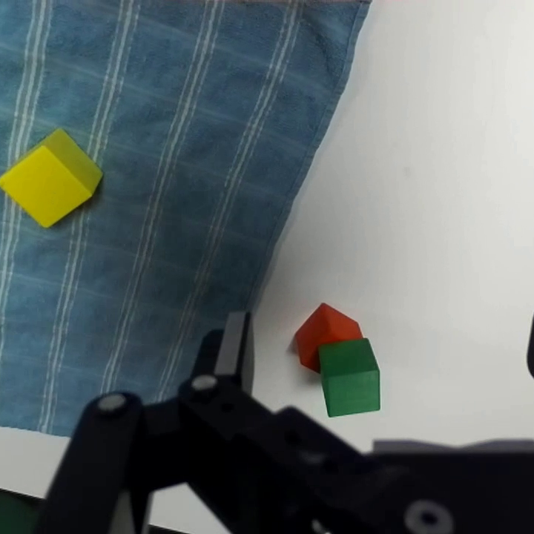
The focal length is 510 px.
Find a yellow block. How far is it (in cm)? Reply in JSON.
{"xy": [50, 182], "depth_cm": 38.5}
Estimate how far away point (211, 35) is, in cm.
38.5
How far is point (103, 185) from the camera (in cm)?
43.4
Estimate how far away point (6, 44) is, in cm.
37.5
